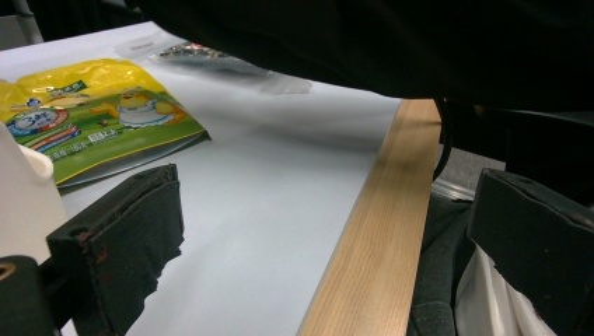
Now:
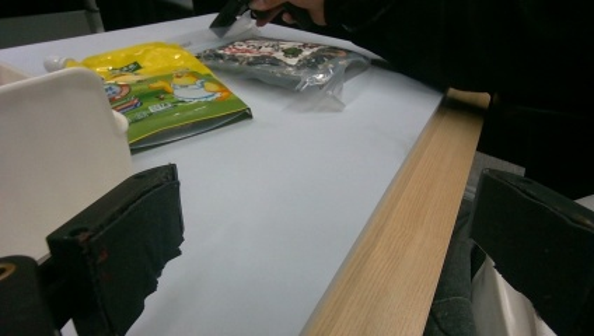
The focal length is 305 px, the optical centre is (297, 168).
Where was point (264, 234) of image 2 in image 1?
[226, 274]
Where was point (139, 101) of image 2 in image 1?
[77, 129]
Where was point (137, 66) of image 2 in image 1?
[82, 85]
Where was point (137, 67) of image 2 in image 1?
[82, 87]
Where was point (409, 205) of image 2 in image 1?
[377, 219]
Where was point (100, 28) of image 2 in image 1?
[37, 36]
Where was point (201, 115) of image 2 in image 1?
[151, 141]
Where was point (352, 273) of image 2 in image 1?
[323, 304]
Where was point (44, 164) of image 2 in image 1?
out of view
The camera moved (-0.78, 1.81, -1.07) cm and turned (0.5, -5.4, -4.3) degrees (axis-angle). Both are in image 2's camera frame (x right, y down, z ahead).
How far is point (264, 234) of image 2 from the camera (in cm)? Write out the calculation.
In image 1: (226, 274)
Lens distortion: small
With the camera's turn undone = (226, 274) rotated by (-0.5, 5.4, 4.3) degrees = (248, 271)
Shift in y = 271 - 234 = 37 px
Pixels from centre = 271 - 168 = 103 px
Depth = (focal length · move down - pixels from centre · move ahead) / shift = (305 · 1.81 - 103 · (-1.07)) / 37 = (552.05 - (-110.21)) / 37 = 662.26 / 37 = 17.9 cm
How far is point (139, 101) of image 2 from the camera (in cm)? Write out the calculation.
In image 1: (77, 129)
Lens distortion: small
With the camera's turn undone = (77, 129) rotated by (-0.5, 5.4, 4.3) degrees = (121, 120)
Shift in y = 120 - 101 = 19 px
Pixels from centre = 120 - 168 = -48 px
Depth = (focal length · move down - pixels from centre · move ahead) / shift = (305 · 1.81 - (-48) · (-1.07)) / 19 = (552.05 - 51.36) / 19 = 500.69 / 19 = 26.4 cm
